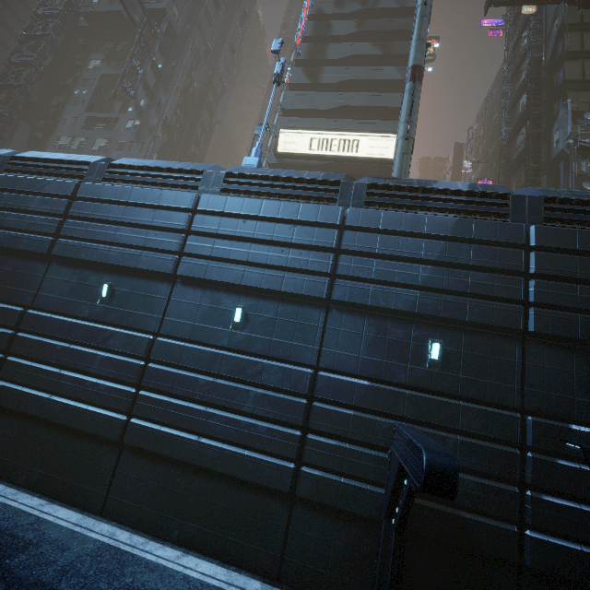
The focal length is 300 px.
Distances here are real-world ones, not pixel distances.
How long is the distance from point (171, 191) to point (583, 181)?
89.0 ft

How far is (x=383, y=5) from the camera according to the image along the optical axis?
29.0 m

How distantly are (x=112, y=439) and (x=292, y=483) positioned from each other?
6256mm

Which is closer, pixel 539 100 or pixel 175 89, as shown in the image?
pixel 539 100

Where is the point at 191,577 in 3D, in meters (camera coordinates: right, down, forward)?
(-2.77, 7.54, 7.87)

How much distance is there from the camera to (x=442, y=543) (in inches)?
313

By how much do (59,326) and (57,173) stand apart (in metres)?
8.07

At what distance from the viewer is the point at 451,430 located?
851cm

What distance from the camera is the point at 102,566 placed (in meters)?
7.62

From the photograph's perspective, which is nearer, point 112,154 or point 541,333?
point 541,333

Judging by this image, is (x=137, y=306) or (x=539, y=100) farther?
(x=539, y=100)

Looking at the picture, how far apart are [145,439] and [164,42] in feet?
154

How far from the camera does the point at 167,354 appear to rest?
34.2 feet

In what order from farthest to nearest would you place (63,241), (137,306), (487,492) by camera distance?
(63,241), (137,306), (487,492)

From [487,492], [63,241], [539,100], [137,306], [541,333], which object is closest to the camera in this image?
[487,492]

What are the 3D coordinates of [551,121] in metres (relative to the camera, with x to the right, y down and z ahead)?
(20.64, -13.97, 23.72)

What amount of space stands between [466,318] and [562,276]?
10.4 feet

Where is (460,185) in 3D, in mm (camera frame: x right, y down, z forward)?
(6280, -4146, 11195)

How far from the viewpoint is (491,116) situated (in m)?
37.4

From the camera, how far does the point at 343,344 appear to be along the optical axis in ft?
32.0

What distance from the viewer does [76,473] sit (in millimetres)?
10023

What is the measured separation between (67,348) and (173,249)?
5401 millimetres

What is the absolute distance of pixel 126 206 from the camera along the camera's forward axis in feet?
41.9
